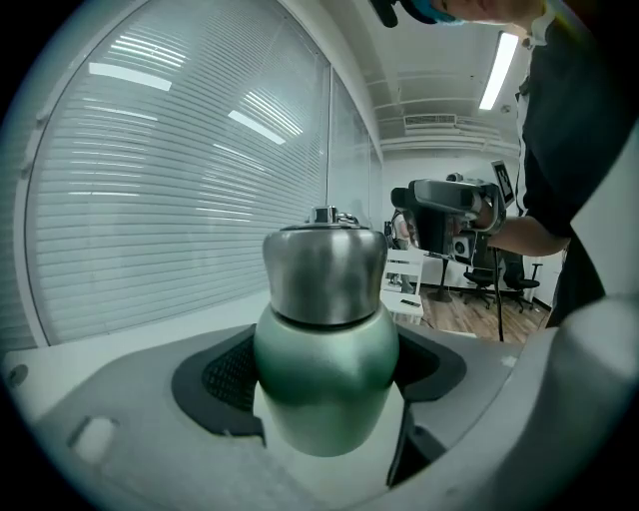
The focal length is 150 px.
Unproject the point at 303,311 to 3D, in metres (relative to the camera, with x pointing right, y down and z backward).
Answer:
(-0.009, 0.028, -0.068)

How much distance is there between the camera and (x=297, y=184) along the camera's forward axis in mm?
658

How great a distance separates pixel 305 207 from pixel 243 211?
1.124 ft

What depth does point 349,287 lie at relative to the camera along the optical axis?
6.7 centimetres

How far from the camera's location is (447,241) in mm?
192

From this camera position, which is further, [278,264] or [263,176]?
[263,176]

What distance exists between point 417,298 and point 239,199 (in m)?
1.543

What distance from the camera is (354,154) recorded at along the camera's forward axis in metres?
1.284

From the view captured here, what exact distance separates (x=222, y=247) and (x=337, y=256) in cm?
44.9

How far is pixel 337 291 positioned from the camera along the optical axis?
67 mm

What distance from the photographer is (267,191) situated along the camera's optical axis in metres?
0.520

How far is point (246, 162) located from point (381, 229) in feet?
9.423

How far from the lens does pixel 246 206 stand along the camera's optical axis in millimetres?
454

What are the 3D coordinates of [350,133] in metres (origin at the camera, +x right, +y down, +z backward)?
(0.271, -1.117, -1.173)

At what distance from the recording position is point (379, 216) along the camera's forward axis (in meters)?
2.639

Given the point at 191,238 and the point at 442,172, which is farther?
the point at 442,172

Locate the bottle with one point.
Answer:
(325, 363)

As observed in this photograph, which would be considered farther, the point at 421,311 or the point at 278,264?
the point at 421,311

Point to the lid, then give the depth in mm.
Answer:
[325,268], 65 mm
